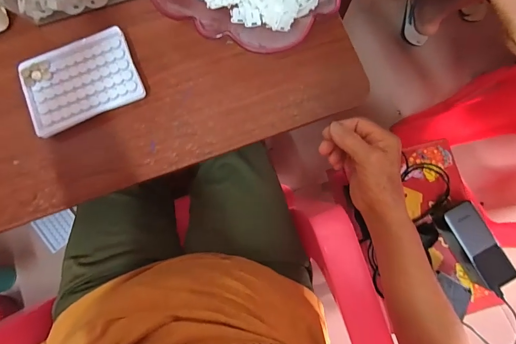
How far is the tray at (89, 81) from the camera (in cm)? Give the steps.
Edges: (26, 103), (133, 61)
Actual size ≈ 14.1 cm
Size in pixels = √((133 - 26)² + (103 - 61)²) = 115 px
Focal length ≈ 320 px
Distance = focal length × actual size / size in pixels = 320 × 14.1 / 115 = 39.2 cm
